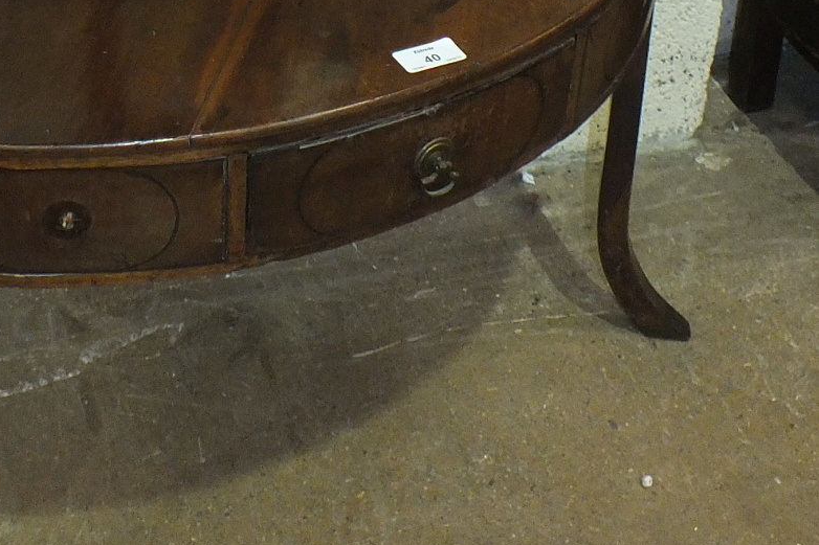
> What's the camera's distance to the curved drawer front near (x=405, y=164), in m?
1.530
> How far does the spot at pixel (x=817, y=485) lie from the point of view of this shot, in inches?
72.9
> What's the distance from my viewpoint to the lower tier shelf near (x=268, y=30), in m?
1.558
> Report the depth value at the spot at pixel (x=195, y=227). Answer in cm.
149.6
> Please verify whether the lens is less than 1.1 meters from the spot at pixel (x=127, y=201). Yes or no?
No.
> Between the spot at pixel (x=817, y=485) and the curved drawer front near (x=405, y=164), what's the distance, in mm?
521
